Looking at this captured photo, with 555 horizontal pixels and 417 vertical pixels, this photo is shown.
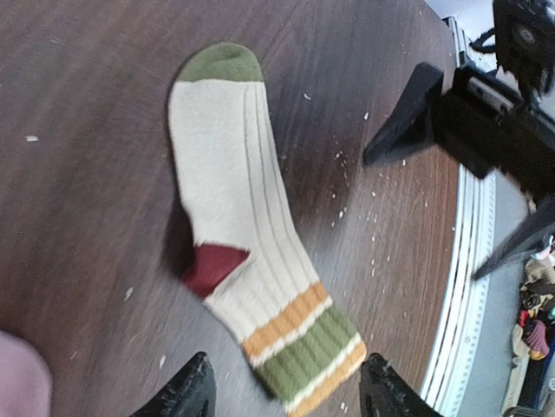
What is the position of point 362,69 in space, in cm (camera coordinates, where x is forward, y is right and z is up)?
(27.1, 8.1, 15.5)

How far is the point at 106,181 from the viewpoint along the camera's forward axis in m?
0.151

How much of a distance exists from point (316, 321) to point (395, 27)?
1.239 feet

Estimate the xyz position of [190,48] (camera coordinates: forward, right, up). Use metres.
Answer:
(0.183, -0.070, 0.124)

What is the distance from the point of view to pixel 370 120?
265mm

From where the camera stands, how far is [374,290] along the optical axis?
0.246m

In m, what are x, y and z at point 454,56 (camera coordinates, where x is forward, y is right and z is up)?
(0.414, 0.309, 0.291)

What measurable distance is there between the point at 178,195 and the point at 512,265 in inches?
22.94

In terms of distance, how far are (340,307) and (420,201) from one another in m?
0.151

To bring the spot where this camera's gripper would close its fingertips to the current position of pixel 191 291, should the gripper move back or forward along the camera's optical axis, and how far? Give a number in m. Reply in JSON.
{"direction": "forward", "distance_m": 0.077}

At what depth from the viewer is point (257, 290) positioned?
190mm

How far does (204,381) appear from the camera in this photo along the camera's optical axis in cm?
8.3

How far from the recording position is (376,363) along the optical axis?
0.269ft

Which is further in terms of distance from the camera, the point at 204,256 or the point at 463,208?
the point at 463,208

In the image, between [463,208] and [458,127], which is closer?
[458,127]

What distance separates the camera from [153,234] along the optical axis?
163 millimetres

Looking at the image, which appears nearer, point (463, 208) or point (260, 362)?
point (260, 362)

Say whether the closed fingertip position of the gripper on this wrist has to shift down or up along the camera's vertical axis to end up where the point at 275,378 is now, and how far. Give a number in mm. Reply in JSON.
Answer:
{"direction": "down", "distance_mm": 56}

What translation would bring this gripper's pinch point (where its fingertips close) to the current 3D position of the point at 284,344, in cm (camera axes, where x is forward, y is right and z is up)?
(9.7, -0.2, -3.5)

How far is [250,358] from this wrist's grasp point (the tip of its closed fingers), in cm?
10.3

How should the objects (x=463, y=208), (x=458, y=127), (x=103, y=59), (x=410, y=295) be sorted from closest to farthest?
(x=103, y=59)
(x=458, y=127)
(x=410, y=295)
(x=463, y=208)

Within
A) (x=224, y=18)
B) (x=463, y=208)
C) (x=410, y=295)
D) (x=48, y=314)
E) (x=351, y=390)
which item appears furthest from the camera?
(x=463, y=208)

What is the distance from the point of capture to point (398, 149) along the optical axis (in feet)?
0.586

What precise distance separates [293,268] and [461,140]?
0.500 ft

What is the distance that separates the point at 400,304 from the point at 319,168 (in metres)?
0.154

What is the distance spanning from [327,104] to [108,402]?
280 mm

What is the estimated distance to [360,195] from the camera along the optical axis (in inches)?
9.74
